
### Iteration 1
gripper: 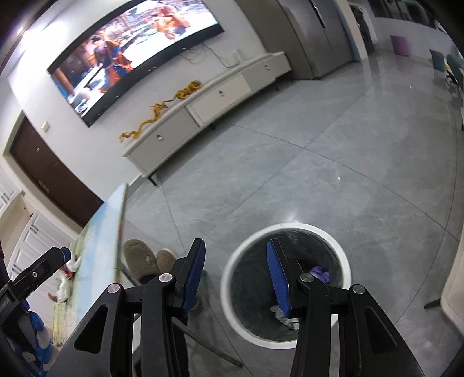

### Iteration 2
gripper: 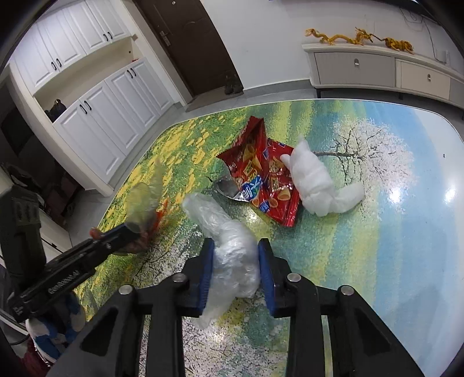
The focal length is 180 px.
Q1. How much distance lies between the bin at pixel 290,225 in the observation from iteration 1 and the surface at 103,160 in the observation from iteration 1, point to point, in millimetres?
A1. 1756

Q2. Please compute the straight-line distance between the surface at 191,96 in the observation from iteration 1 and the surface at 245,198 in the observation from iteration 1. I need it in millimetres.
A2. 996

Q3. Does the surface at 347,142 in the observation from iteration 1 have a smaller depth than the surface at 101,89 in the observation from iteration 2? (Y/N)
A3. Y

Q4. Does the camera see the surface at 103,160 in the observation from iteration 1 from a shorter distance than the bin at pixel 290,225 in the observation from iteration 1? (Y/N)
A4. N

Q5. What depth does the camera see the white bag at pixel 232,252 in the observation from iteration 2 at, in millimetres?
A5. 105

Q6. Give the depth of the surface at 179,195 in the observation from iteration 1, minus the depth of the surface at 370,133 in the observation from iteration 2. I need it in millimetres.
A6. 1003

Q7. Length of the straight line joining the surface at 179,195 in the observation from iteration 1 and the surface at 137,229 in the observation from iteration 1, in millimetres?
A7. 444

